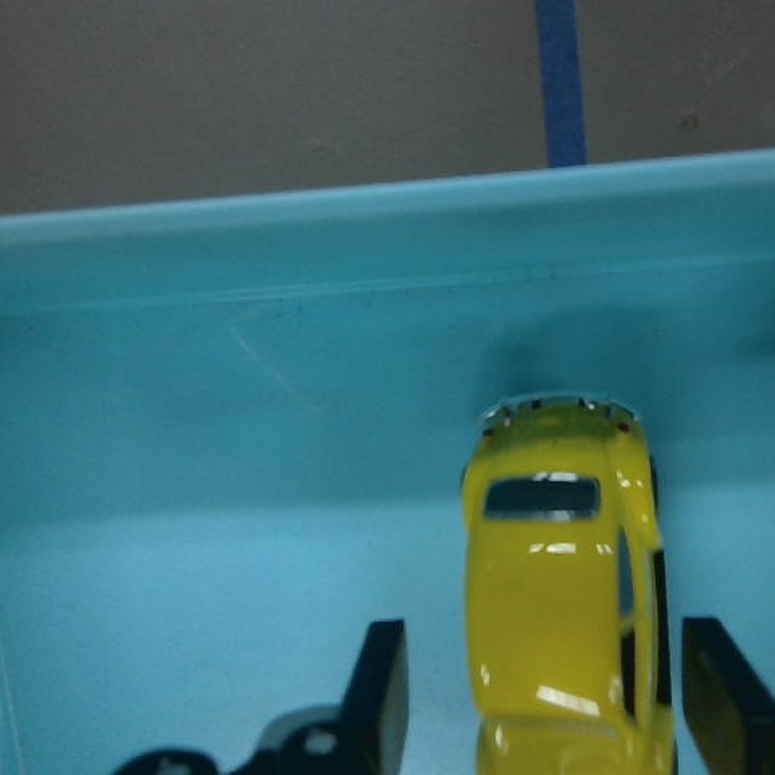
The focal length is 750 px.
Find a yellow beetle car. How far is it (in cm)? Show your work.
Position in the image: (569, 654)
Edges: (466, 593), (662, 582)
Apparent size = √((662 − 466)² + (593 − 582)²) = 196 px
Actual size ≈ 4.3 cm
Depth = focal length × actual size / apparent size = 750 × 4.3 / 196 = 16.5 cm
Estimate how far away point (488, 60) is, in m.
0.195
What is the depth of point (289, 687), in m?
0.216
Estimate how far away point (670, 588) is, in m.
0.204
